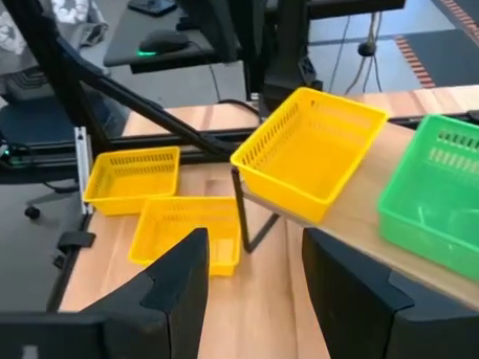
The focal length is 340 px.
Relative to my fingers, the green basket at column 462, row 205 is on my right.
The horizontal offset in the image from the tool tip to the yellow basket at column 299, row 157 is 78 mm right.
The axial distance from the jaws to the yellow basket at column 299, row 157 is 306 mm.
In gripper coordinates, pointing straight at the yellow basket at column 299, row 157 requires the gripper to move down.
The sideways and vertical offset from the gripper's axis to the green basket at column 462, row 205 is 237 mm right and 91 mm down.
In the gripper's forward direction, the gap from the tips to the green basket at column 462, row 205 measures 226 mm.
